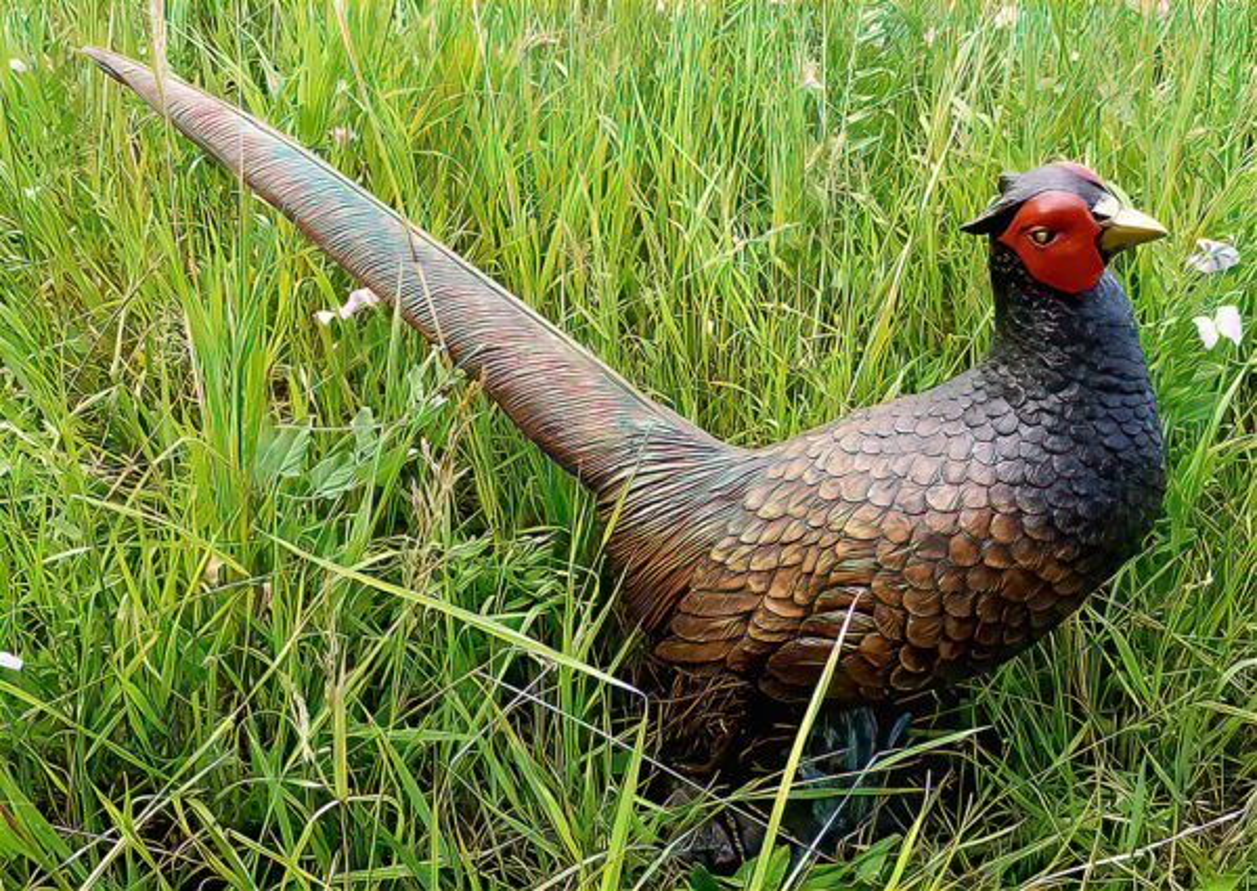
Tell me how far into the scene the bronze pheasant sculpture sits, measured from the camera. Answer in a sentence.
Seen from the camera, the bronze pheasant sculpture lies at a depth of 100.7 centimeters.
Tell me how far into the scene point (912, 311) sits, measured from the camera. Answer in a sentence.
Seen from the camera, point (912, 311) lies at a depth of 124.7 centimeters.
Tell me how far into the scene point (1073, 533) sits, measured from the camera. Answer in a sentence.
Seen from the camera, point (1073, 533) lies at a depth of 95.5 centimeters.
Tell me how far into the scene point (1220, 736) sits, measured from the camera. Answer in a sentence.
Seen from the camera, point (1220, 736) lies at a depth of 110.8 centimeters.
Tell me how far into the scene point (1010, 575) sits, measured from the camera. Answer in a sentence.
Seen from the camera, point (1010, 575) lies at a depth of 95.5 centimeters.
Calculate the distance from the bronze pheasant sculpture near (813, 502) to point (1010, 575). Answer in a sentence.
The actual distance between the bronze pheasant sculpture near (813, 502) and point (1010, 575) is close to 12.5 centimeters.
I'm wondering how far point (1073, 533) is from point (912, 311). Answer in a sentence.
The 3D distance between point (912, 311) and point (1073, 533) comes to 33.1 centimeters.
